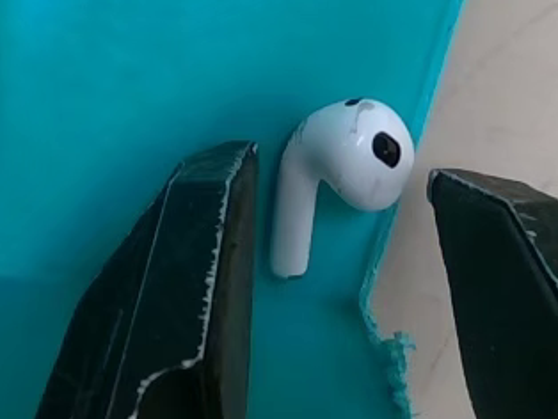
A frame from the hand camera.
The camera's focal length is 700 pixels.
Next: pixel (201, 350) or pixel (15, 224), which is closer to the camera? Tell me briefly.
Pixel (201, 350).
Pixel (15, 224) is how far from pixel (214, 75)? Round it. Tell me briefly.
Around 4 centimetres.
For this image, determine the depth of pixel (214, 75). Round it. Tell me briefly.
Roughly 10 centimetres from the viewpoint.
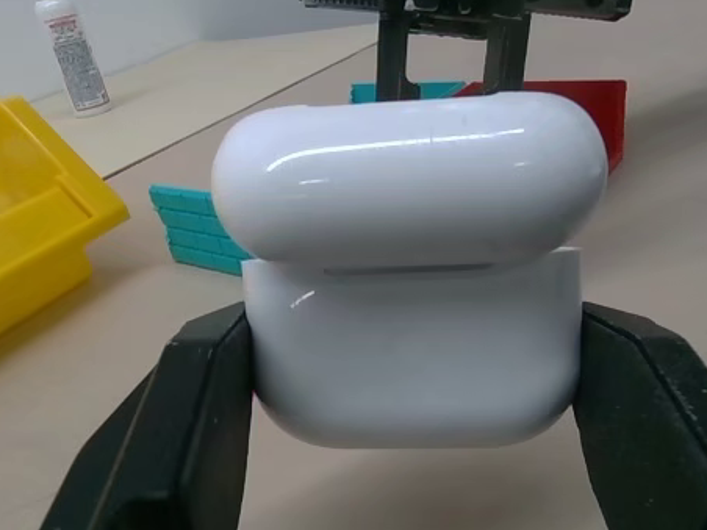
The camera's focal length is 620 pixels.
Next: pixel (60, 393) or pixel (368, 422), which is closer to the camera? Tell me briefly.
Pixel (368, 422).
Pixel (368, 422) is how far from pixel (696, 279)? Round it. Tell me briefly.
Around 13 centimetres.
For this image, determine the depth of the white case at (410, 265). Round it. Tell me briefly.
Roughly 8 centimetres from the viewpoint.
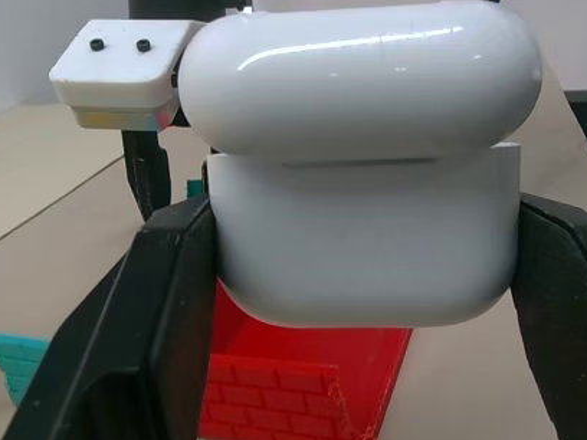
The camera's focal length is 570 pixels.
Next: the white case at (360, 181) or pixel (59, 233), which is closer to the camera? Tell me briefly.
The white case at (360, 181).
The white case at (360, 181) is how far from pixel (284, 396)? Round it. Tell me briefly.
Around 10 centimetres.
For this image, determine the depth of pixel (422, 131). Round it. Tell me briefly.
Roughly 7 centimetres from the viewpoint.
